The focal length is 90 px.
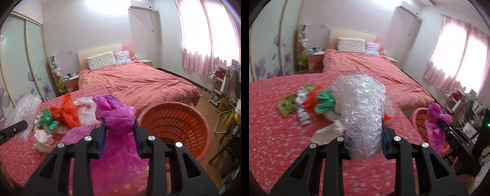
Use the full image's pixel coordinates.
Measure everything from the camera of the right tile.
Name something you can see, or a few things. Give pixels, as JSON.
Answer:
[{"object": "red floral bedspread", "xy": [279, 135]}]

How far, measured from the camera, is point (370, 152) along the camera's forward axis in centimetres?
7.4

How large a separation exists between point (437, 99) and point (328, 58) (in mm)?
2790

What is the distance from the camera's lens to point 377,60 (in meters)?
1.898

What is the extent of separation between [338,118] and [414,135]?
251mm

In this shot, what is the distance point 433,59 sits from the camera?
79.98 inches

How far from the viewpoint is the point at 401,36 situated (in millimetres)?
2341

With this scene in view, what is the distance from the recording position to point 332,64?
1.257m

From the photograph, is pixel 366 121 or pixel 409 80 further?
pixel 409 80

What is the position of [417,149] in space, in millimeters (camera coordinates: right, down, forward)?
(42, 45, 64)

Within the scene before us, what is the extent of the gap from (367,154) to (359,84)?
8.2cm

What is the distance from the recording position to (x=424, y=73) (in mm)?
2366

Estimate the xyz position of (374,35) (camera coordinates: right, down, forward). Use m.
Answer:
(0.149, -1.682, 2.071)

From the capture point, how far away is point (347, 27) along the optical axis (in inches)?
68.55

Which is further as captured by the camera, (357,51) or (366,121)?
(357,51)

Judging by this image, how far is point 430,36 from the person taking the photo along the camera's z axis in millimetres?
1894

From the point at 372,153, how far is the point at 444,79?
2609 mm

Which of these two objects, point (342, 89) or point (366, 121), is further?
point (342, 89)
